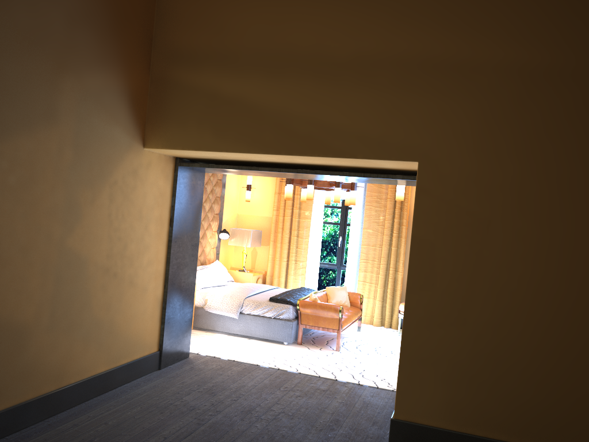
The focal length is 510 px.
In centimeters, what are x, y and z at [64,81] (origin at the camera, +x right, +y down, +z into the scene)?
(-168, -110, 373)

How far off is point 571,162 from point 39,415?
4.27m

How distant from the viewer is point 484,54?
3.80m

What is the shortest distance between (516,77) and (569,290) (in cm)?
158

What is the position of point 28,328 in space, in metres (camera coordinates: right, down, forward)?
(-1.89, 0.69, 3.63)

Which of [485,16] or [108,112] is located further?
[108,112]

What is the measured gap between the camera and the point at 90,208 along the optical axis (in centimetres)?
412

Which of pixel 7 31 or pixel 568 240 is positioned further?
pixel 568 240

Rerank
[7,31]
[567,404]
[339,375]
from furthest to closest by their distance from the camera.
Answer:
[339,375] → [567,404] → [7,31]

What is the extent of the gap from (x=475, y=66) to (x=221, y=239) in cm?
609

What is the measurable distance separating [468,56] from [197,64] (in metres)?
2.30

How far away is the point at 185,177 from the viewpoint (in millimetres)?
5380

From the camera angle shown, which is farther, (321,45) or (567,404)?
(321,45)

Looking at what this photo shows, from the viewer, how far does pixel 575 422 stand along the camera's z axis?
11.8ft

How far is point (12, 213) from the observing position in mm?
3407

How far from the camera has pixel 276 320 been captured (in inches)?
267

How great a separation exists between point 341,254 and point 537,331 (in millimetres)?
5673

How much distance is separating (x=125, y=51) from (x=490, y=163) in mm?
3122

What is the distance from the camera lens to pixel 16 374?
3569 mm

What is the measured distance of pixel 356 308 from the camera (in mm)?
8008

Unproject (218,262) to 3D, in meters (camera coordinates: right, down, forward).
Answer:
(-1.29, 0.52, 8.60)

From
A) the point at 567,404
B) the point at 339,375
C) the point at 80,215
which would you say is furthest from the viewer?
the point at 339,375

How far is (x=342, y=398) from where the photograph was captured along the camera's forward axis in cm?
491
